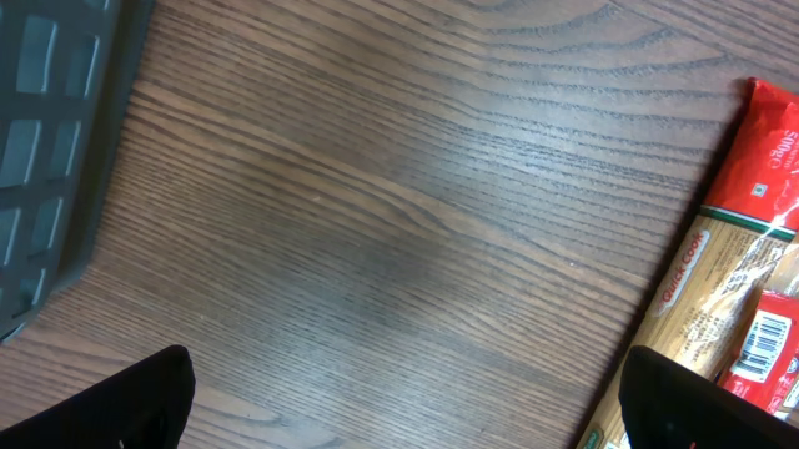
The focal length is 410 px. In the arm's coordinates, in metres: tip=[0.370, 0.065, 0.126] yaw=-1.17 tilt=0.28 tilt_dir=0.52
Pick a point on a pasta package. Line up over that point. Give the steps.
Pasta package: at (744, 226)
Where the gripper would land: (408, 244)
Gap right in the picture ≈ 0.162 m
Gap up in the picture ≈ 0.017 m
Picture right, in the arm's axes = (cos(yaw), sin(yaw)) = (cos(-1.17), sin(-1.17)) = (0.390, -0.921)
Picture up, in the arm's axes = (-sin(yaw), cos(yaw)) = (0.921, 0.390)
Move = gap right * picture right + gap up * picture up = 0.162 * (0.390, -0.921) + 0.017 * (0.921, 0.390) = (0.079, -0.143) m
Target = tip + move = (0.370, 0.065) + (0.079, -0.143) = (0.449, -0.078) m
Length of the move = sqrt(0.079^2 + (-0.143)^2) = 0.163 m
Lined up already (within 0.02 m)? 0.163 >= 0.02, so no
